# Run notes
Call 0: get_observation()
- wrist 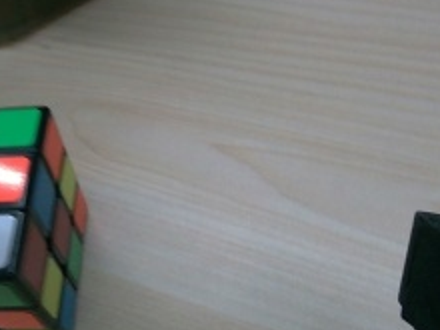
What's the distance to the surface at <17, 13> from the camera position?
21.8 centimetres
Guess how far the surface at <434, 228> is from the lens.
8.1 centimetres
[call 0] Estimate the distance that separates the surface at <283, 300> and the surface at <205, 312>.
2.7 centimetres
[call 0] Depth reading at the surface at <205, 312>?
14.5 centimetres
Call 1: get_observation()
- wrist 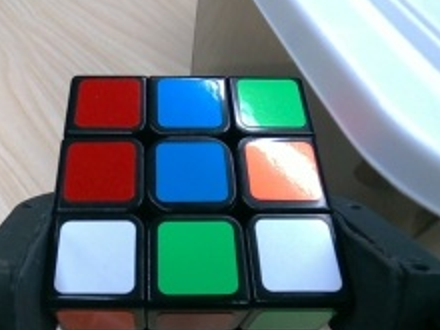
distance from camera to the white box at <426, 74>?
12.0 centimetres
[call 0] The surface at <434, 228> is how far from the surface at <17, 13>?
21.7 centimetres
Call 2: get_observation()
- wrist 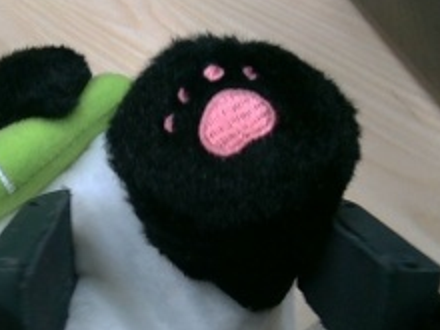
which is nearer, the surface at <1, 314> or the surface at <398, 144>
the surface at <1, 314>
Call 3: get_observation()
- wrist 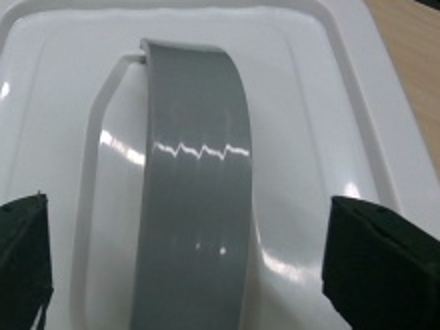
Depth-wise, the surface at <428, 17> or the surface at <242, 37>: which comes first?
the surface at <242, 37>
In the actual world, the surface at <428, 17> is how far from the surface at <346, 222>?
38.4 centimetres
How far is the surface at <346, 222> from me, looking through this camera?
9.3 centimetres
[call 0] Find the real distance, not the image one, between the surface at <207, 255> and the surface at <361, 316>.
5.4 centimetres
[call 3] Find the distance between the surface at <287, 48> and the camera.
19.7 centimetres
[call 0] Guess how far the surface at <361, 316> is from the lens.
14.8 centimetres
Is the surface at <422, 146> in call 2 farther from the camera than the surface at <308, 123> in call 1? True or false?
true
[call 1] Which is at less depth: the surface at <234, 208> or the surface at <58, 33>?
the surface at <234, 208>
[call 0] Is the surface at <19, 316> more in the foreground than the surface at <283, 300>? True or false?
true
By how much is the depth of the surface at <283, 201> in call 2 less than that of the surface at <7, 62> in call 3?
10.6 centimetres
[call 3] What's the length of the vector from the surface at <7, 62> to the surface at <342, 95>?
14.2 centimetres
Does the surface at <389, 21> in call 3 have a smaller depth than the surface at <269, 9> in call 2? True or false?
false
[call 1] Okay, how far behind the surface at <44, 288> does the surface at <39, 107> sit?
20.0 centimetres
